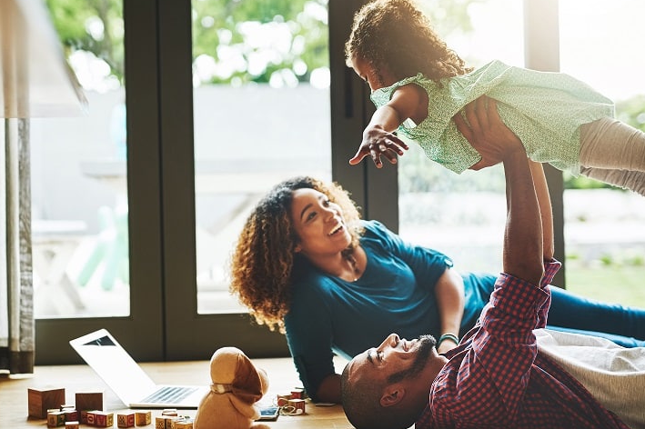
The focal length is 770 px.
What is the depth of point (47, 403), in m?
2.135
